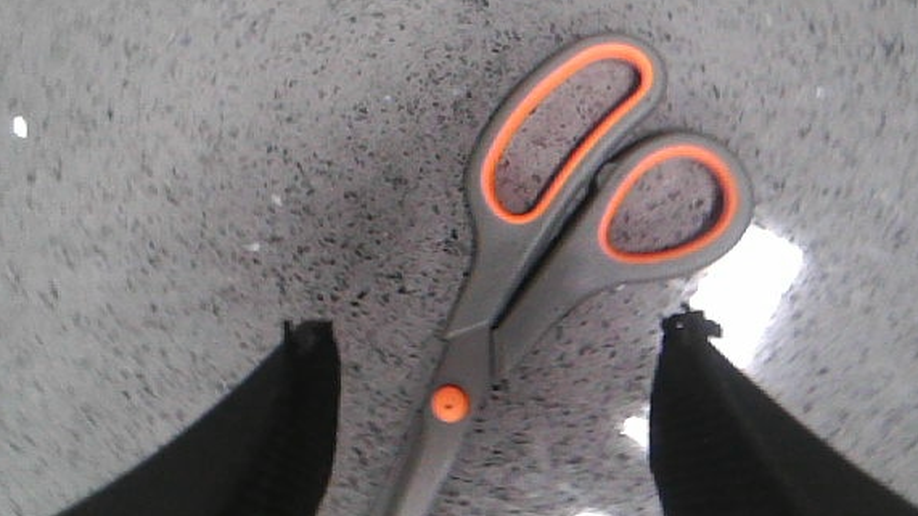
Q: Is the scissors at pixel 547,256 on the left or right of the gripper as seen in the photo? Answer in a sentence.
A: Compared with the jaws, the scissors at pixel 547,256 is off to the right.
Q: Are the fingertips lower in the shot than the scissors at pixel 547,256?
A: Yes.
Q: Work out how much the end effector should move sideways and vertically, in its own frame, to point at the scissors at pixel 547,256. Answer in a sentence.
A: To center the scissors at pixel 547,256 on the tool axis, the gripper moves 0.6 in to the right and 1.5 in down.
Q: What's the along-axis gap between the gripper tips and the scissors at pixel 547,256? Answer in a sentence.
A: The forward offset of the scissors at pixel 547,256 from the gripper's fingertips along the gripper's axis is 4.5 in.
